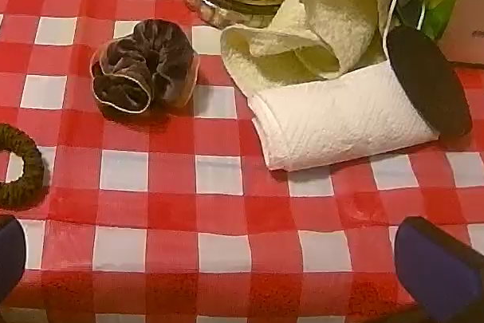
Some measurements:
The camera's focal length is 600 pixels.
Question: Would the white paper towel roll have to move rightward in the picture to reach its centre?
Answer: no

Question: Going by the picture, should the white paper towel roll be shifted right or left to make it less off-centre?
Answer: left

